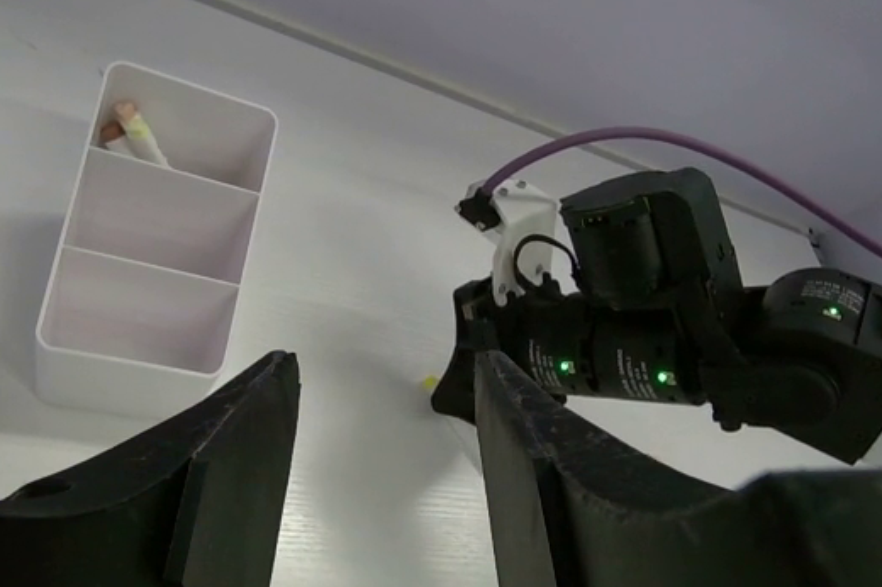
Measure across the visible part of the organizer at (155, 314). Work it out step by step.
Actual span ≈ 19.3 cm
Edges: (113, 410), (198, 87)
Span in pixels = √((198 - 113)² + (410 - 87)²) = 334 px
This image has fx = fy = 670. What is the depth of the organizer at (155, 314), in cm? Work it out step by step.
Depth = focal length × actual span / span in pixels = 670 × 19.3 / 334 = 38.7 cm
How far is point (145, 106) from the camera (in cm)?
38.9
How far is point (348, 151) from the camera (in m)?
0.595
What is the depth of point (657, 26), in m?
0.724
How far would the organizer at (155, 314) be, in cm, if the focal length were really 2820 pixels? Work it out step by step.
Depth = focal length × actual span / span in pixels = 2820 × 19.3 / 334 = 163.0 cm
